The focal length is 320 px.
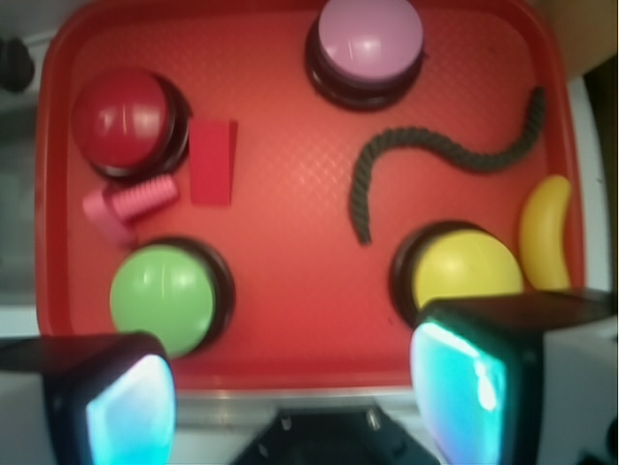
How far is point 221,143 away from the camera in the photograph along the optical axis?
0.722 ft

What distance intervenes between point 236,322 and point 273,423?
73 mm

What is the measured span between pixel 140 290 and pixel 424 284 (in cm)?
18.0

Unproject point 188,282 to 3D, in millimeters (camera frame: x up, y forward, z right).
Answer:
(-29, 201, -67)

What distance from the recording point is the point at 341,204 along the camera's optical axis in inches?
9.15

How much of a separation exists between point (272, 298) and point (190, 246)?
6.8 centimetres

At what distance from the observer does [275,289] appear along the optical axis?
231mm

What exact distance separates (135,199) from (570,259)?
0.314 metres

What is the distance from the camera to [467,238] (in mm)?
199

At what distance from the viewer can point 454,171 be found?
9.14 inches

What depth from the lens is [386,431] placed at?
0.206 metres

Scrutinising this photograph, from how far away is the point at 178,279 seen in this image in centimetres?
20.1

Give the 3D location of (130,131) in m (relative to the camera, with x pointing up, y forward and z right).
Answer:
(0.069, 0.204, -0.107)

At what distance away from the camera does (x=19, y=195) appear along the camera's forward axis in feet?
0.790

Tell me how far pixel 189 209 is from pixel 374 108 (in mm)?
157

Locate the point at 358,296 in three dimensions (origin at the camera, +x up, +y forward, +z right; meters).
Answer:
(-0.043, 0.230, 0.046)

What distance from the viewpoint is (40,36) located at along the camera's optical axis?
0.244 metres

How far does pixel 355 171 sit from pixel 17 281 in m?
0.277
